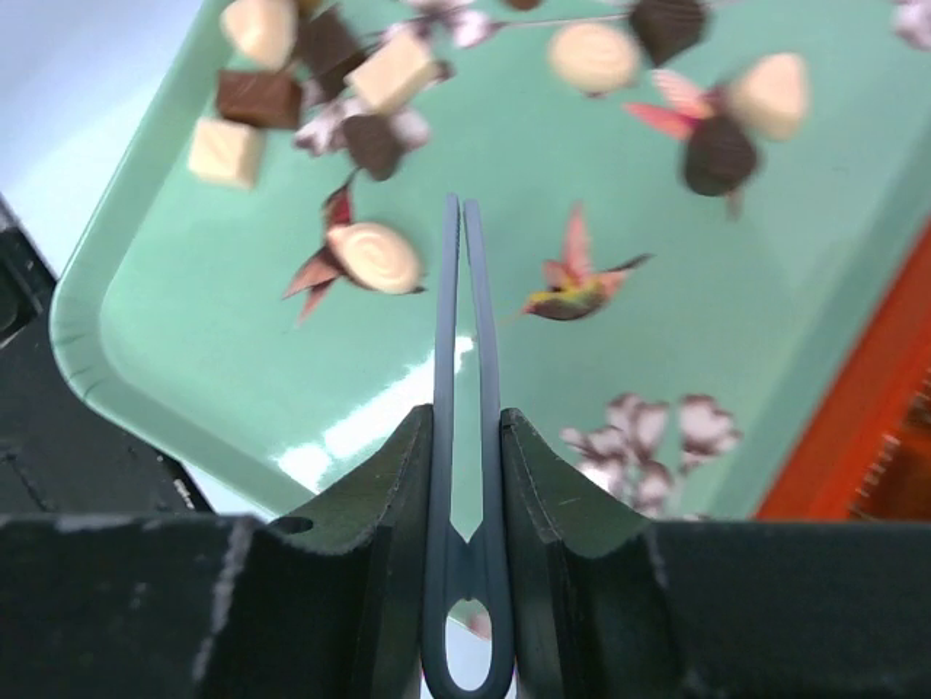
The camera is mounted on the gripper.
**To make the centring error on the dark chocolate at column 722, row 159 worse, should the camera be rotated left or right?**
Left

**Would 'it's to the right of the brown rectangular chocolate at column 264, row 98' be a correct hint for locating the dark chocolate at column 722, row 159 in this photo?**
Yes

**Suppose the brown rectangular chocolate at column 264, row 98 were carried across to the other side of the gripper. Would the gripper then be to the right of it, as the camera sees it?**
No

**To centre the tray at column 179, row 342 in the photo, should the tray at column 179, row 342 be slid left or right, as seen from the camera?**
Right

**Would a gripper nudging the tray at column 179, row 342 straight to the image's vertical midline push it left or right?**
Right

